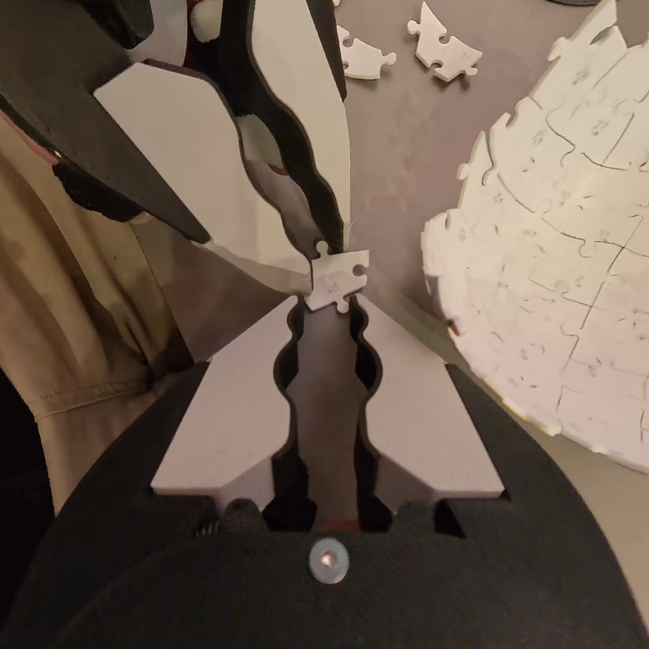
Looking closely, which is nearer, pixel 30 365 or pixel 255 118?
pixel 255 118

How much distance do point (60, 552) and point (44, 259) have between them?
17.3 centimetres

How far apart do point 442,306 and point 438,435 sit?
4.0cm

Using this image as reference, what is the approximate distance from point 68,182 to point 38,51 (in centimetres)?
4.0

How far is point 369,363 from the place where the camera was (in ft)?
0.33

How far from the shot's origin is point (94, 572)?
51 millimetres

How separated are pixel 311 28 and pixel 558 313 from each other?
141 mm

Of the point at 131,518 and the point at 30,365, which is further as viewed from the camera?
the point at 30,365

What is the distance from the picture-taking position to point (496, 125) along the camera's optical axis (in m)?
0.11

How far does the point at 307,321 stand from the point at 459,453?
0.10m

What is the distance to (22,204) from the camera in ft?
0.59

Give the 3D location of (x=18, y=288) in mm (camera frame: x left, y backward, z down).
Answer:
(147, -164, -17)

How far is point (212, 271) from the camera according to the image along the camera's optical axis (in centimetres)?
16.0

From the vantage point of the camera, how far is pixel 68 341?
0.548 feet

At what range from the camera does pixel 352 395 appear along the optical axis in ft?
0.49

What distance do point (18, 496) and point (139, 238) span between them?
0.12m

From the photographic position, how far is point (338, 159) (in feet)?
0.41

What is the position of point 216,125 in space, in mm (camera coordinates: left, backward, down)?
(29, -92, -54)

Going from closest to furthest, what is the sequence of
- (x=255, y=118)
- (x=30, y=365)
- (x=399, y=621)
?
(x=399, y=621), (x=255, y=118), (x=30, y=365)

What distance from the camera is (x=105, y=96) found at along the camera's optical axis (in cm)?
7.5

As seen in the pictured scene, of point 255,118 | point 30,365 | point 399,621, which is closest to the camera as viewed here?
point 399,621

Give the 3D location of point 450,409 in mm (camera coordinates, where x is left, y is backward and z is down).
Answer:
(-30, -79, 21)
